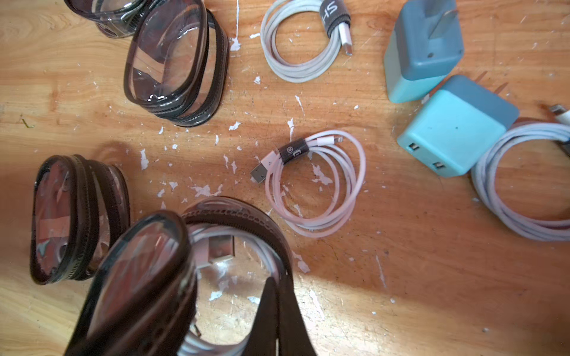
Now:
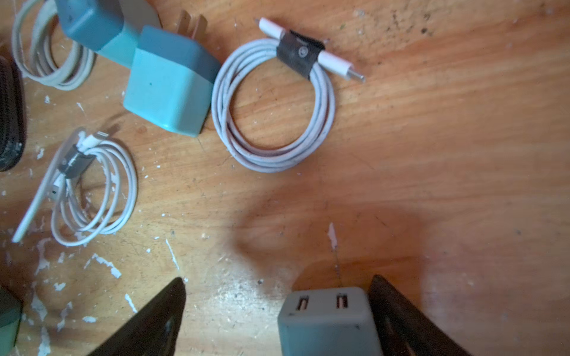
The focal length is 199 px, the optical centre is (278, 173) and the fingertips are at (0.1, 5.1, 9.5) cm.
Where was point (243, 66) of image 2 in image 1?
[519, 136]
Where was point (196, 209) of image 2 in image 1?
[420, 240]
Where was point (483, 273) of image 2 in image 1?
out of view
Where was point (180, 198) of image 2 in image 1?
[403, 224]
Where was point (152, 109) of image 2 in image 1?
[451, 149]
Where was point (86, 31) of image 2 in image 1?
[430, 68]
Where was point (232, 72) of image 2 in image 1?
[509, 137]
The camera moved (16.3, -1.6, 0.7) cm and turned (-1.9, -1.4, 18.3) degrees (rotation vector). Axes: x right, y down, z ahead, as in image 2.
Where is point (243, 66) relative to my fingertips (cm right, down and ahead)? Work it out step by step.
Match in image 1: (519, 136)
Lens distortion: small
Without the rotation = (519, 136) rotated by (1.9, 1.4, -18.3) degrees = (508, 50)
Parallax in x = 508 - 243 = 265 px
Pixels from centre = 508 - 278 = 230 px
Depth = (focal length × move right - pixels from centre × move ahead) / parallax = (199 × 16.3 - 230 × 0.7) / 265 = (3243.7 - 161) / 265 = 3082.7 / 265 = 11.6 cm
Right of the camera ≈ -2.0 cm
Down from the camera ≈ -5.8 cm
From the fingertips = (right, down, depth) - fingertips = (-2.0, -5.8, 11.6) - (0.1, 5.1, 9.5) = (-2.1, -10.9, 2.1) cm
If I closed now, would that point be between the fingertips? no
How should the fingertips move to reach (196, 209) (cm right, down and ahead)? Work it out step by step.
Match in image 1: (420, 240)
Lens distortion: small
Without the rotation = (420, 240) rotated by (1.9, 1.4, -18.3) degrees = (440, 185)
Parallax in x = 440 - 196 = 244 px
Pixels from centre = 440 - 278 = 162 px
Depth = (focal length × move right - pixels from centre × move ahead) / parallax = (199 × 16.3 - 162 × 0.7) / 244 = (3243.7 - 113.4) / 244 = 3130.3 / 244 = 12.8 cm
Right of the camera ≈ -5.3 cm
Down from the camera ≈ 2.1 cm
From the fingertips = (right, down, depth) - fingertips = (-5.3, 2.1, 12.8) - (0.1, 5.1, 9.5) = (-5.4, -3.0, 3.3) cm
If I closed now, would that point be between the fingertips? no
